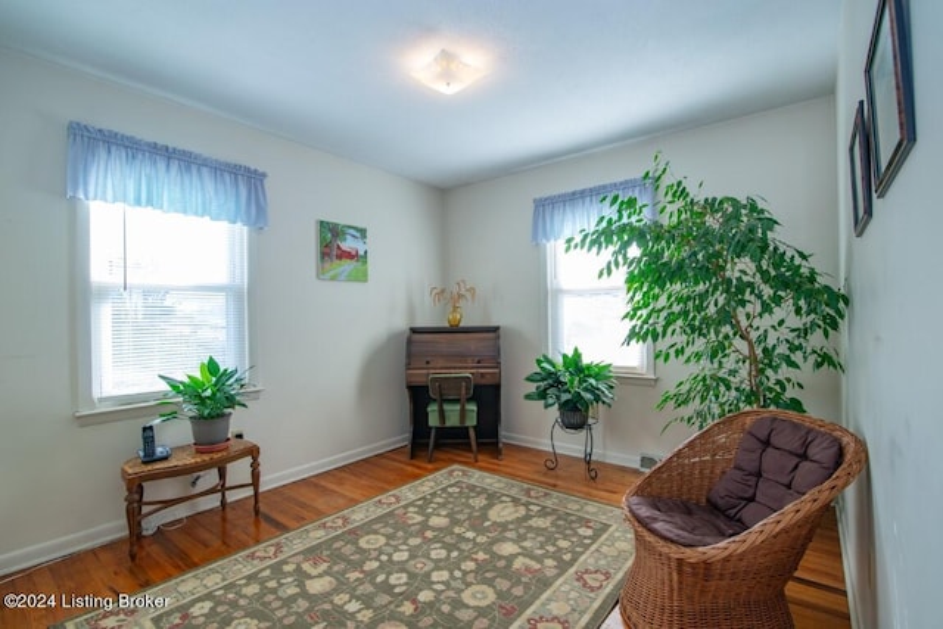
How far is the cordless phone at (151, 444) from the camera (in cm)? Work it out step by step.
Edge pixels: (152, 423), (152, 462)
True span parallel to the image plane ≈ 22.3 cm
Span in the image = 462 − 423 = 39 px
Focal length ≈ 430 px
Depth = focal length × true span / span in the image = 430 × 22.3 / 39 = 245.9 cm
